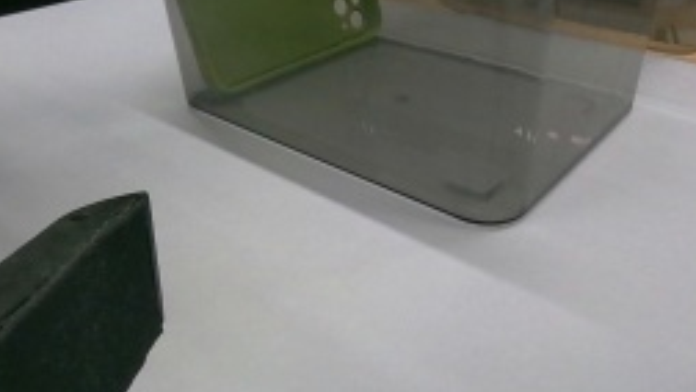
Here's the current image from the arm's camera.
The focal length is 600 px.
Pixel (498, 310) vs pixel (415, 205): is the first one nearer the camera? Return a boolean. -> true
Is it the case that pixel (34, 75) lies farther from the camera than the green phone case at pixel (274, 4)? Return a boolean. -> true
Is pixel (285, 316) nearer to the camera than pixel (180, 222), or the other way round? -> pixel (285, 316)
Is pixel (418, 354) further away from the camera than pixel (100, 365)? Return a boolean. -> true
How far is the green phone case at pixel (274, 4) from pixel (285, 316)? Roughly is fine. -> about 142 millimeters
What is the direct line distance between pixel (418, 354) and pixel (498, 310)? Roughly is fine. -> about 36 millimeters
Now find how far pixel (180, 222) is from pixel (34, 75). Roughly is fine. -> about 229 millimeters
